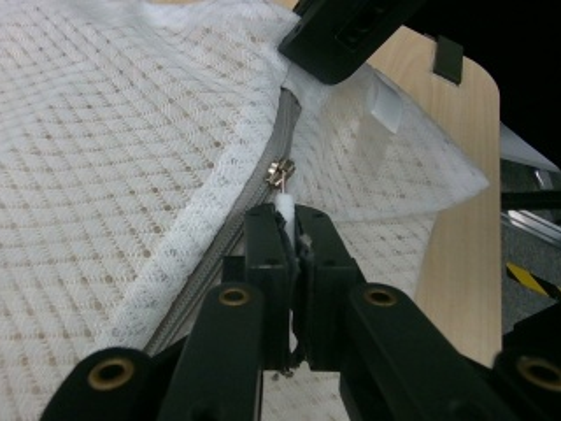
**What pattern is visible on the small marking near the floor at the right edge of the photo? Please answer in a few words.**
Yellow and black diagonal stripes

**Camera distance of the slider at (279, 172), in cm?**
Around 13.4 centimeters

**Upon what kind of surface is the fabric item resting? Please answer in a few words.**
A light wood-coloured tabletop

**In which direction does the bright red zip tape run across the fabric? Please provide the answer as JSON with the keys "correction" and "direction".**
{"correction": "The zip tape is grey, not bright red.", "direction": "diagonally, from the lower left towards the upper centre"}

